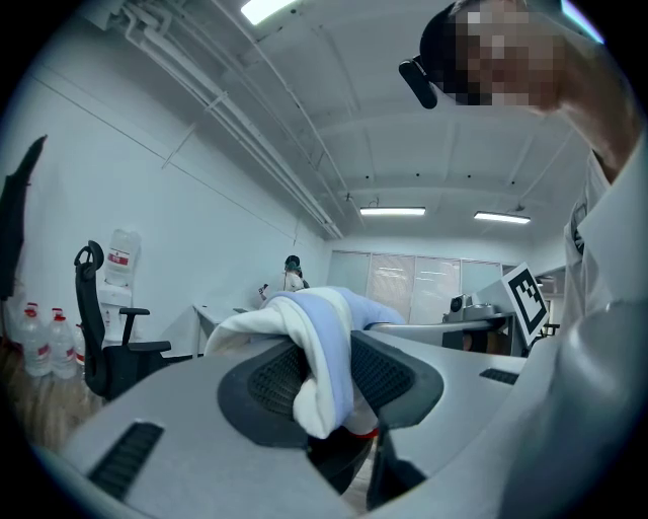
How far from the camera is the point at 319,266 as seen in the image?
392.9 cm

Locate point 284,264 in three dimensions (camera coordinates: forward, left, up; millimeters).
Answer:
(2748, 732, -139)

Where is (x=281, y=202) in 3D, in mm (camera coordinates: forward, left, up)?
(2584, 746, 966)

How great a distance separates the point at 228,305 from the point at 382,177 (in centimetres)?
350.9

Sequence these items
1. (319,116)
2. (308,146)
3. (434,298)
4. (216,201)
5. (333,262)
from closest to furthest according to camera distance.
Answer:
1. (216,201)
2. (319,116)
3. (308,146)
4. (434,298)
5. (333,262)

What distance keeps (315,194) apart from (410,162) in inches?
78.92

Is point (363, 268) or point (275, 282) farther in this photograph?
point (363, 268)

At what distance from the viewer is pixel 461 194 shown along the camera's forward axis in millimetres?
2447

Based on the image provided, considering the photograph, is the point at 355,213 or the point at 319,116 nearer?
the point at 319,116

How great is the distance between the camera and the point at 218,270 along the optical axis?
1664mm

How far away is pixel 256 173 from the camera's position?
2018mm

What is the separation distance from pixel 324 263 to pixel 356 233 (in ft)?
3.747

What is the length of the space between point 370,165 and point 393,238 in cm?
174.3

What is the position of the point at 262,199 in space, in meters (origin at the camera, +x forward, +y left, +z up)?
(2.191, 0.945, 0.887)

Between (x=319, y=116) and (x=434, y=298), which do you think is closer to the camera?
(x=319, y=116)

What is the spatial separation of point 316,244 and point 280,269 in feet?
4.337

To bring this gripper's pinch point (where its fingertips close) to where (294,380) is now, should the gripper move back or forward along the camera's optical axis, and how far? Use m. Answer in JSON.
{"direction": "back", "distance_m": 0.027}

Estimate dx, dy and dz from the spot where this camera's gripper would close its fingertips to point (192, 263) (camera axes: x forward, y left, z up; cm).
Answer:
(126.6, 144.5, -1.9)

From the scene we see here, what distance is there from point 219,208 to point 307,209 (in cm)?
153.6

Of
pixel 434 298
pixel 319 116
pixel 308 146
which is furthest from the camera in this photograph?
pixel 434 298

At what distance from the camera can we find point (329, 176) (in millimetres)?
3129

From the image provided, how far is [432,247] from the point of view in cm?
303.6

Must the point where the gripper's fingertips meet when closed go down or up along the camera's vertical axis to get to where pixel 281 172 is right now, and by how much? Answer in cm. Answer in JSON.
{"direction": "up", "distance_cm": 120.3}

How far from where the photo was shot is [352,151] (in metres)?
2.391

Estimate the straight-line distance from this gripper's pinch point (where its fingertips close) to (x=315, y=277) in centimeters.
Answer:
366.8

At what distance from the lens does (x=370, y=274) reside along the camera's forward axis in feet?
11.404

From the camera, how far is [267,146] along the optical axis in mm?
1484
